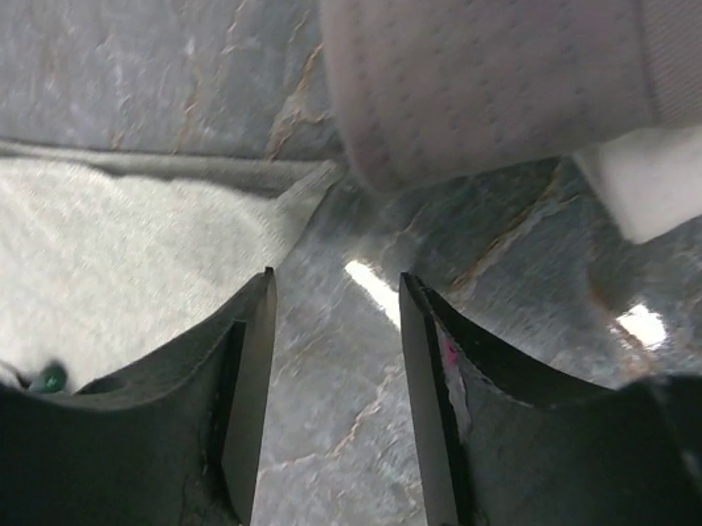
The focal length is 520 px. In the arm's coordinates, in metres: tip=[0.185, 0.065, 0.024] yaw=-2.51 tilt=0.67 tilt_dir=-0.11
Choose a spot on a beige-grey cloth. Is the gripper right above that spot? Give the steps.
Beige-grey cloth: pixel (69, 262)
Where the gripper would land: (363, 262)
Gap right in the picture: about -0.160 m
Gap up in the picture: about -0.045 m
Picture right, in the arm's axes = (cos(yaw), sin(yaw)) = (cos(-2.51), sin(-2.51)) = (-0.807, -0.590)
Picture up, in the arm's axes = (-sin(yaw), cos(yaw)) = (0.590, -0.807)
Move = gap right * picture right + gap up * picture up = -0.160 * (-0.807, -0.590) + (-0.045) * (0.590, -0.807) = (0.103, 0.131) m
New position = tip + move = (0.185, 0.065) + (0.103, 0.131) = (0.288, 0.196) m
Length of the move = sqrt(0.103^2 + 0.131^2) = 0.167 m
Lined up (within 0.02 m)? 0.167 >= 0.02, so no
